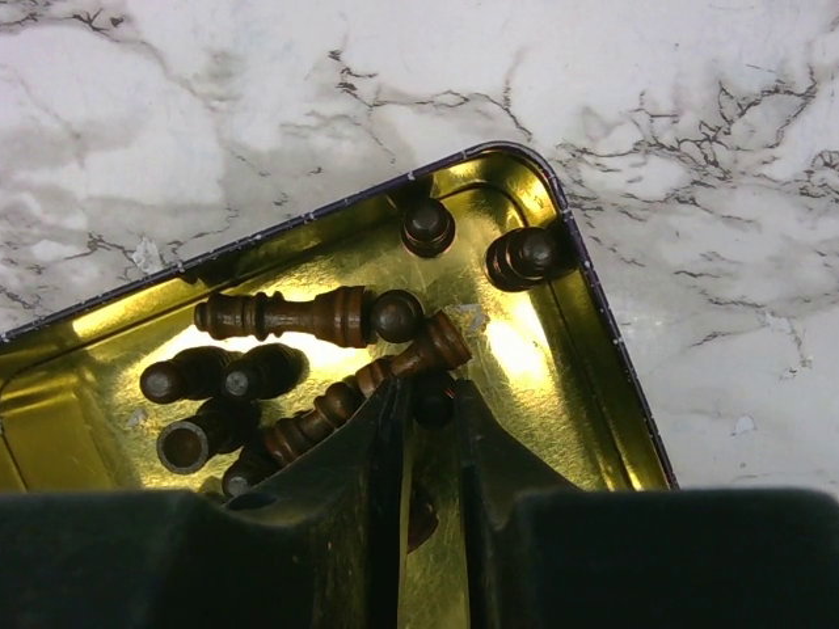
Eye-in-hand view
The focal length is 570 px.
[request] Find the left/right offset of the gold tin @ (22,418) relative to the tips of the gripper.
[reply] left: 124 millimeters
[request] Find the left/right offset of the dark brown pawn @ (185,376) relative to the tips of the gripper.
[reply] left: 64 millimeters
